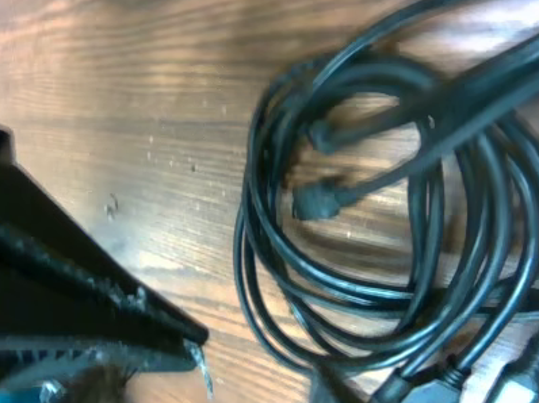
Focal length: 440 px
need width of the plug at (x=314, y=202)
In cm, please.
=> 1.3 centimeters
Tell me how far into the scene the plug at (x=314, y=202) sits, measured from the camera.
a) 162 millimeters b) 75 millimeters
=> a
